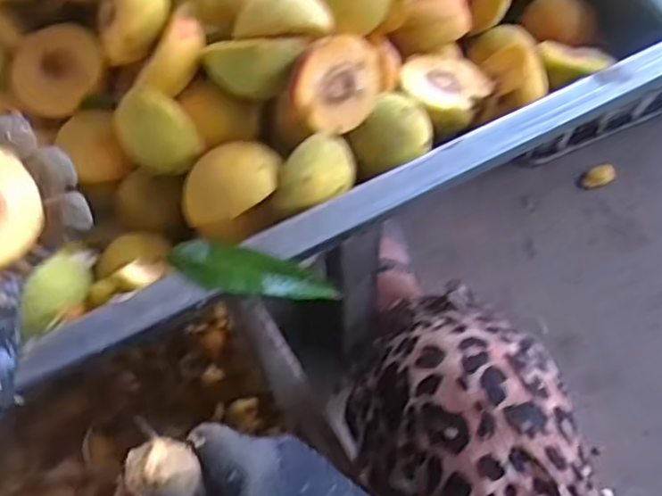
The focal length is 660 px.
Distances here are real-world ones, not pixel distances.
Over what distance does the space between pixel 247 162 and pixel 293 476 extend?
6.78 inches

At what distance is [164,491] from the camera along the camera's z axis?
29.4 cm

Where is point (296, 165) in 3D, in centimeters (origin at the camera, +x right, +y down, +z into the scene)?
(-2.0, -4.7, 37.6)

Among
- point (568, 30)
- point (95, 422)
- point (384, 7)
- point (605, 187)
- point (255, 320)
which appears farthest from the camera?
point (605, 187)

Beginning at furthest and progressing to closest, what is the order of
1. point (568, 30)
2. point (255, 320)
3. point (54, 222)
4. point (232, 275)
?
1. point (255, 320)
2. point (568, 30)
3. point (232, 275)
4. point (54, 222)

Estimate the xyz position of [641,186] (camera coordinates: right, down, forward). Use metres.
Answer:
(0.401, -0.079, 0.851)

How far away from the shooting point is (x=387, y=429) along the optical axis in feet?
1.23

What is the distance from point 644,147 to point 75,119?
721mm

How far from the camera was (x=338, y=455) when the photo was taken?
48.6 cm

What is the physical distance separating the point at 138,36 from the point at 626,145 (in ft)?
2.25

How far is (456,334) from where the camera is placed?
0.37 m

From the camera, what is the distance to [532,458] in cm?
33.5

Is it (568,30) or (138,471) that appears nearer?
(138,471)

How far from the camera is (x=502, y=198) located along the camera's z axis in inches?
34.05

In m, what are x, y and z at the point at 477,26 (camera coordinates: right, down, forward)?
(0.106, -0.160, 0.477)

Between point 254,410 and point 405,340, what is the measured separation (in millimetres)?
265

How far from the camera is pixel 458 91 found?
42.3 centimetres

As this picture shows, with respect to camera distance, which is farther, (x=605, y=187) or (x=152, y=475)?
(x=605, y=187)

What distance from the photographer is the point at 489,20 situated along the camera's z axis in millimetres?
469

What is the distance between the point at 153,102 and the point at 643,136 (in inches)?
28.02

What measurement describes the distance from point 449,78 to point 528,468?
0.803 feet

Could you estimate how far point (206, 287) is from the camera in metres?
0.36

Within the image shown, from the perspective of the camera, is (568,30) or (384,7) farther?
(568,30)
